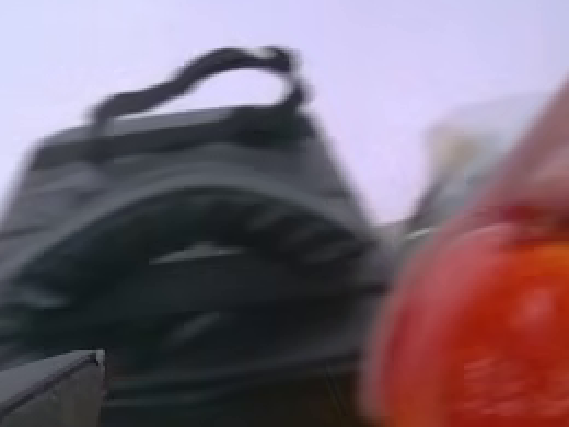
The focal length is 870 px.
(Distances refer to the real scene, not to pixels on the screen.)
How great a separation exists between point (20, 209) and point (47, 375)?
0.357 m

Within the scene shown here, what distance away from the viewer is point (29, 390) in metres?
0.084

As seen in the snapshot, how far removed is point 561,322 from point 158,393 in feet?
0.729

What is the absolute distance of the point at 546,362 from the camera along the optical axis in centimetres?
12.6

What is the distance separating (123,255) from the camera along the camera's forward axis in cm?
34.9

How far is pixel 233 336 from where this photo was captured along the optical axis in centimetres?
32.7

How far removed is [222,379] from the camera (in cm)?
32.4

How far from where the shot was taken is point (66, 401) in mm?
91

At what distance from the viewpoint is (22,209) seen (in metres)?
0.429

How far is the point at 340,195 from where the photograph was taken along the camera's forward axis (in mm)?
469

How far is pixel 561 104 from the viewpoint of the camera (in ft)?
0.566

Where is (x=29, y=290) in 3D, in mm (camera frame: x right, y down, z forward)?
(-98, 30, 337)

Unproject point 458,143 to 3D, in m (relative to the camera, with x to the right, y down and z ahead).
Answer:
(0.140, -0.055, 0.700)

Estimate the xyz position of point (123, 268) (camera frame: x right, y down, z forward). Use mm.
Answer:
(-64, 23, 351)
